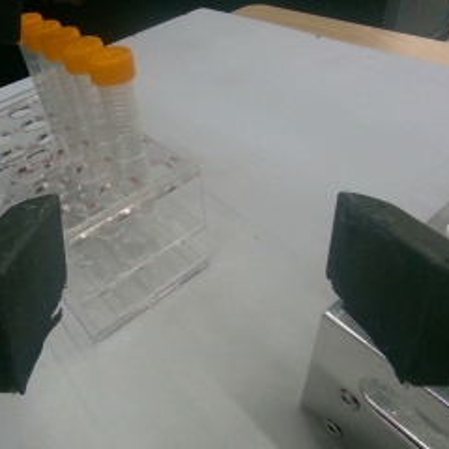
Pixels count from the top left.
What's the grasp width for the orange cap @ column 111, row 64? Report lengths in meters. About 0.020 meters across.
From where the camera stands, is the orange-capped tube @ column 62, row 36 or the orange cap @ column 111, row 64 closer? I'd say the orange cap.
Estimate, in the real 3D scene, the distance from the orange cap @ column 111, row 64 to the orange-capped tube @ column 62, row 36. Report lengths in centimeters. 5.0 centimeters
